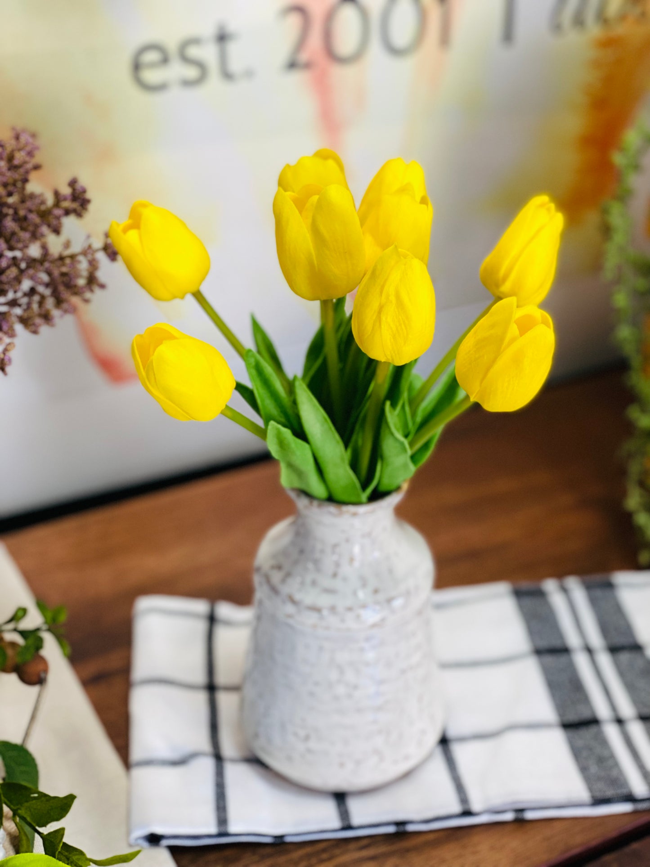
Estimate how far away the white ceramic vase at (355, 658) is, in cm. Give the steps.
Endpoints: (338, 503), (338, 791)
Physical size ≈ 17.3 cm
Apparent size = 791 - 503 = 288 px
Focal length ≈ 820 px
Depth = focal length · physical size / apparent size = 820 · 17.3 / 288 = 49.3 cm
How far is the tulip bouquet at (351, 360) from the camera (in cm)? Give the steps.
Endpoints: (108, 232), (562, 232)
Physical size ≈ 22.0 cm
Apparent size = 562 - 108 = 454 px
Depth = focal length · physical size / apparent size = 820 · 22.0 / 454 = 39.7 cm
